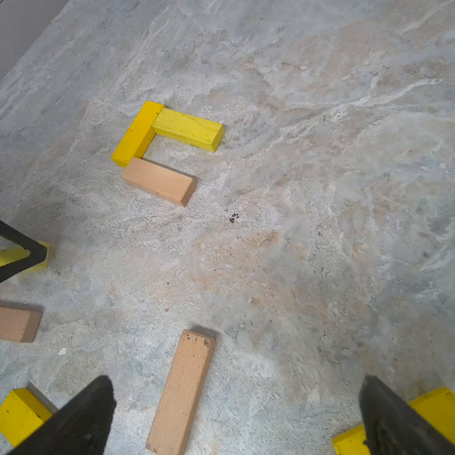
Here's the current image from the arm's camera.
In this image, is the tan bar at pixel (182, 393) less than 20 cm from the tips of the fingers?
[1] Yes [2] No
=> [1] Yes
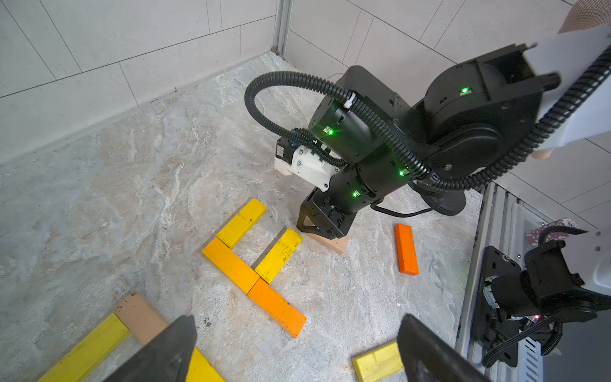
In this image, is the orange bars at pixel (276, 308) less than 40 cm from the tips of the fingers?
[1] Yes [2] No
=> [1] Yes
